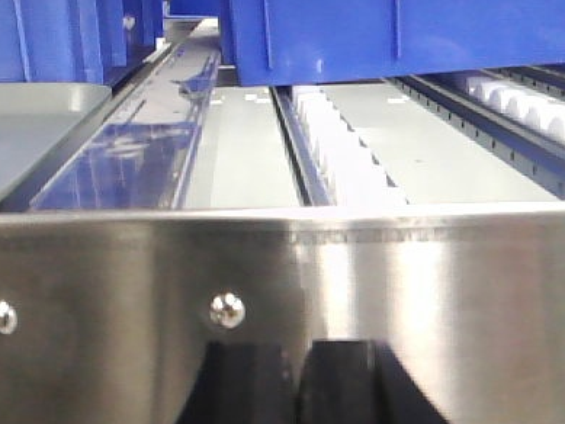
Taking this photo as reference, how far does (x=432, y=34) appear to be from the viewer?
0.573 meters

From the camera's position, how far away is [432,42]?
0.575 meters

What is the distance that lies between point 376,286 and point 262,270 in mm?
31

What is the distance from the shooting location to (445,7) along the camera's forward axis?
56.5 centimetres

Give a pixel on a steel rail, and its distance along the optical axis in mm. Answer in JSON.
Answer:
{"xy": [477, 305], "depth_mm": 192}

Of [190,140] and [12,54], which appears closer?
[190,140]

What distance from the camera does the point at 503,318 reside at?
0.637ft

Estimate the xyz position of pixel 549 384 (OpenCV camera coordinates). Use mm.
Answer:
(74, 47, 199)

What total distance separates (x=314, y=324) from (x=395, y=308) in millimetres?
22

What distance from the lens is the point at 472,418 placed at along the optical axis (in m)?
0.199

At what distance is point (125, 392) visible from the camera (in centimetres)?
19.2

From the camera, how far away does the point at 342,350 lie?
0.104m

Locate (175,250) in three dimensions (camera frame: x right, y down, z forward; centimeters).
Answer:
(-2.7, 1.0, 18.3)

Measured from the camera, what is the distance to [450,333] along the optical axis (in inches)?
7.61

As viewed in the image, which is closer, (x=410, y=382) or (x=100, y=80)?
(x=410, y=382)

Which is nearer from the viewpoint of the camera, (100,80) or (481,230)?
(481,230)

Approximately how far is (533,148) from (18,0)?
307mm

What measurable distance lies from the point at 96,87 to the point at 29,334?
0.871 ft
